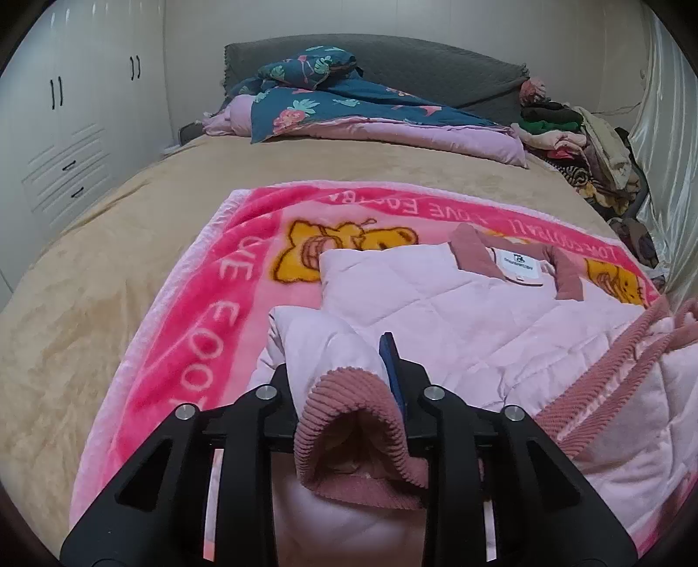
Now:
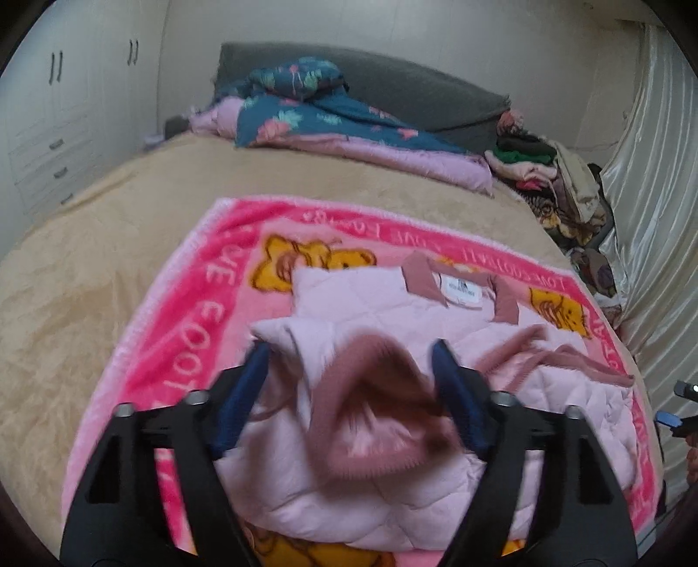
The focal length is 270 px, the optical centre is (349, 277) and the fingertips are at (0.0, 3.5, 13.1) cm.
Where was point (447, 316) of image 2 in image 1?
[512, 296]
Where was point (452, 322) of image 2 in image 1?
[520, 303]
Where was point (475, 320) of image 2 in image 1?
[544, 299]
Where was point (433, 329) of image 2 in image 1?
[501, 313]
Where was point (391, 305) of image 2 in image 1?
[446, 287]
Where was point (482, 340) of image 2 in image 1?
[561, 323]
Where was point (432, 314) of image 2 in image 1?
[496, 294]
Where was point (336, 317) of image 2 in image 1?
[378, 308]
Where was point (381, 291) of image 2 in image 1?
[430, 271]
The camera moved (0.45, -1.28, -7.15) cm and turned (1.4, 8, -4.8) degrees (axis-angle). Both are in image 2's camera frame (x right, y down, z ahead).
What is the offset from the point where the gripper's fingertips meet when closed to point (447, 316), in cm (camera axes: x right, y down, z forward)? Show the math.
Same point in image 1: (512, 296)
Lens distortion: too large to triangulate
Estimated depth ≈ 32.6 cm
Right of the camera ≈ 12.5 cm
Down from the camera ≈ 4.9 cm
From the fingertips = (right, down, depth) - fingertips = (12.5, 4.9, 32.6) - (0.0, 3.5, 13.1) = (12.5, 1.4, 19.5) cm
Between the fingers? no
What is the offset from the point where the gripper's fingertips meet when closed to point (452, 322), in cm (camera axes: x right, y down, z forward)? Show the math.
Same point in image 1: (520, 303)
Lens distortion: too large to triangulate
Estimated depth ≈ 31.7 cm
Right of the camera ≈ 12.9 cm
Down from the camera ≈ 5.7 cm
From the fingertips = (right, down, depth) - fingertips = (12.9, 5.7, 31.7) - (0.0, 3.5, 13.1) = (12.9, 2.2, 18.6) cm
Between the fingers? no
